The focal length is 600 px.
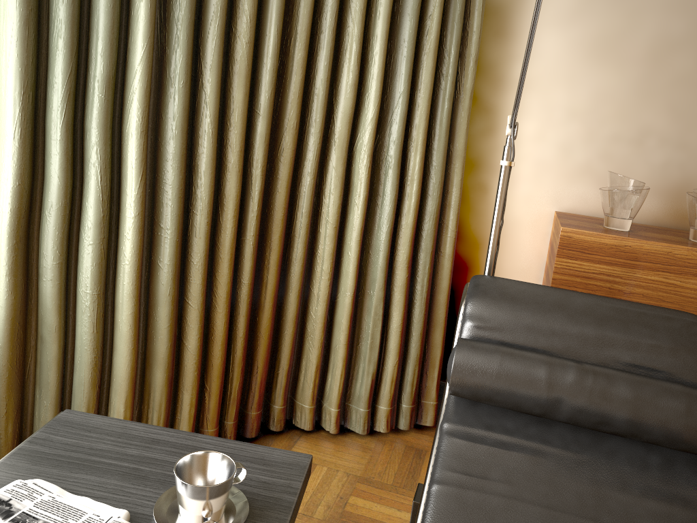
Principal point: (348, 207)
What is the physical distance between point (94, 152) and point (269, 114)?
1.70ft

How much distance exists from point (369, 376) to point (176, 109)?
1.17m

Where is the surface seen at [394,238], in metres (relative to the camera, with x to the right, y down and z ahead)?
(0.17, 0.11, 2.19)

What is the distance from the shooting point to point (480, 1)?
2139mm

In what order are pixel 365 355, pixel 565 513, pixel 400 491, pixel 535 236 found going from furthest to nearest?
1. pixel 535 236
2. pixel 365 355
3. pixel 400 491
4. pixel 565 513

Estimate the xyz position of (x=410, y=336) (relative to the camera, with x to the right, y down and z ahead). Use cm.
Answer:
(23, 48, 225)

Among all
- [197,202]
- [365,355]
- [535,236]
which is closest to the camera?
[197,202]

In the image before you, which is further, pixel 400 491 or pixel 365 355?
pixel 365 355

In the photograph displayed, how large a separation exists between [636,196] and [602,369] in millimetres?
878

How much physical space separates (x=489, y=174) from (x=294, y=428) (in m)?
1.24

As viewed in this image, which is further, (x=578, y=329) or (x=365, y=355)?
(x=365, y=355)

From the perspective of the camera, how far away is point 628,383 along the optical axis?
4.09 ft

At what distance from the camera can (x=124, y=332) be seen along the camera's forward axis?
171 cm

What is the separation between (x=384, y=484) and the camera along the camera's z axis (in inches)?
77.4

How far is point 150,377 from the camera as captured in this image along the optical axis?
180 cm

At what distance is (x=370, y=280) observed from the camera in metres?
2.17

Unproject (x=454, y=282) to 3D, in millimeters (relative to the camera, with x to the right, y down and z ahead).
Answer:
(443, 316, 2514)

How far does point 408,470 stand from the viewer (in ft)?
6.75

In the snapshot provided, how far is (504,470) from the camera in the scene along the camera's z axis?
1260mm

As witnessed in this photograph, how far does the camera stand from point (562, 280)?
1.97m

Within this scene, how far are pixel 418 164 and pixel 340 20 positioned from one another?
1.83 feet

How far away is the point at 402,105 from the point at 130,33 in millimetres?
900

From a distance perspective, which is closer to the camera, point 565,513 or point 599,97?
point 565,513
